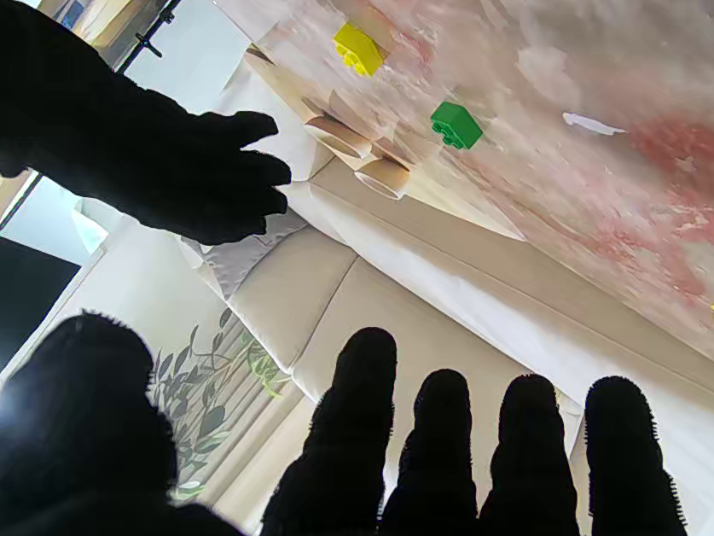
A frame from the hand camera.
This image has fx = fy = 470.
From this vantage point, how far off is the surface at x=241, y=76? The depth of the surface at x=241, y=76 is 114.5 centimeters.
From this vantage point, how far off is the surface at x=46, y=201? The depth of the surface at x=46, y=201 is 356.9 centimeters.
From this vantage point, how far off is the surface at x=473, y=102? The depth of the surface at x=473, y=102 is 33.3 centimeters.
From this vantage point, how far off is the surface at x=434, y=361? The depth of the surface at x=434, y=361 is 61.0 centimeters.
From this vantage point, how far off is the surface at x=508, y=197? The depth of the surface at x=508, y=197 is 46.7 centimeters.
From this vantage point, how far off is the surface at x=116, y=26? The depth of the surface at x=116, y=26 is 185.0 centimeters.
